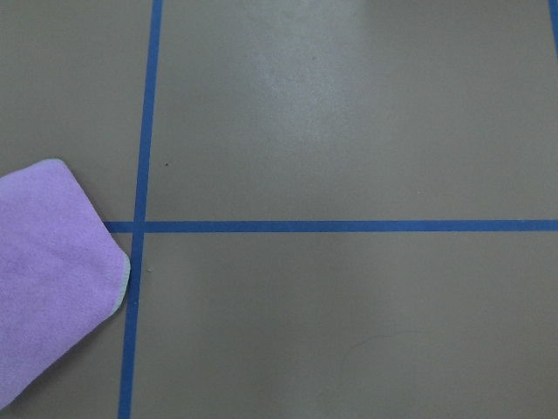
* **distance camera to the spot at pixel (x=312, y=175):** 14.4 inches
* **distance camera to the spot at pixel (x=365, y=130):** 14.7 inches
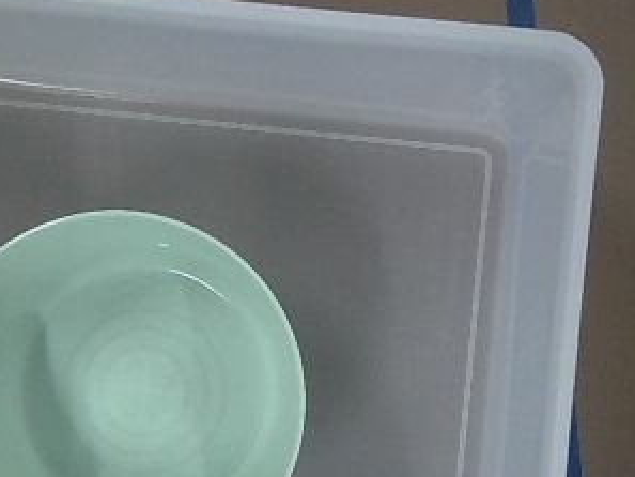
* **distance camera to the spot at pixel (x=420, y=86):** 12.3 inches
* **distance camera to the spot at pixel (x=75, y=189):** 14.4 inches
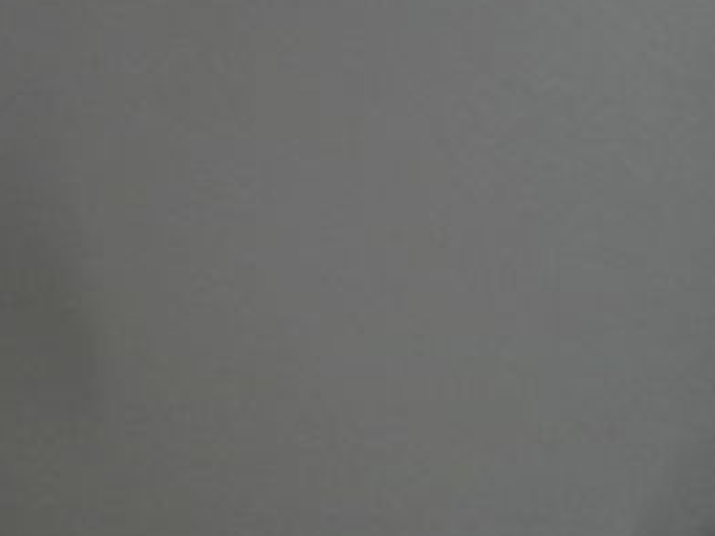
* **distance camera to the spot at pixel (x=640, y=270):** 12.3 inches
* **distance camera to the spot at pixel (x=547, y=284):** 12.1 inches
